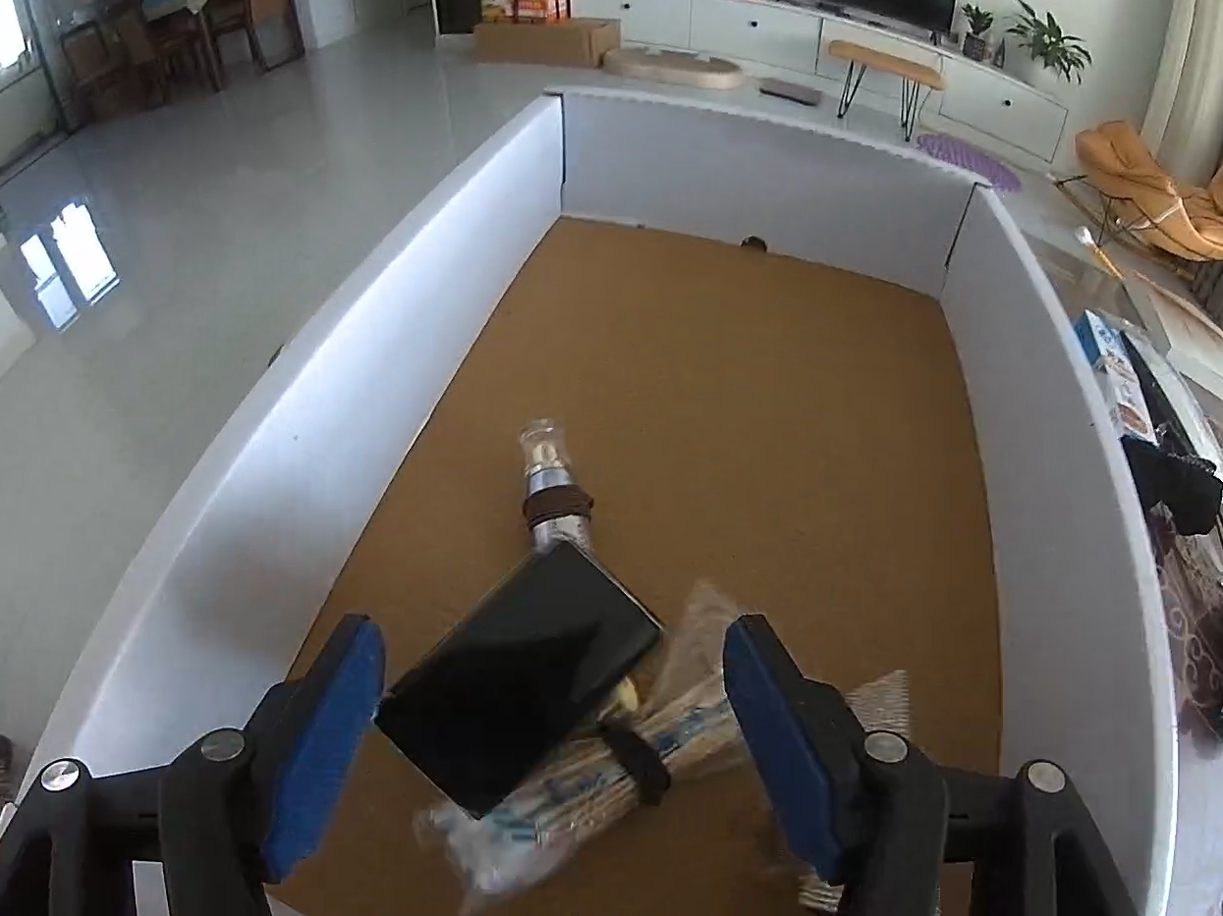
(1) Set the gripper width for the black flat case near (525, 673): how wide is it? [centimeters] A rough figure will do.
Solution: 4 centimeters
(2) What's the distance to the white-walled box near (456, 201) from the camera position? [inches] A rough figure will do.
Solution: 10 inches
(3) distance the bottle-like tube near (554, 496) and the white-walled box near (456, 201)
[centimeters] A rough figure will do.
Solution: 15 centimeters
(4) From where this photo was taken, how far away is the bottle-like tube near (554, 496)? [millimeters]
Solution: 247 millimeters
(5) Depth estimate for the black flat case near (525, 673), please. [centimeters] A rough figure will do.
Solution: 14 centimeters
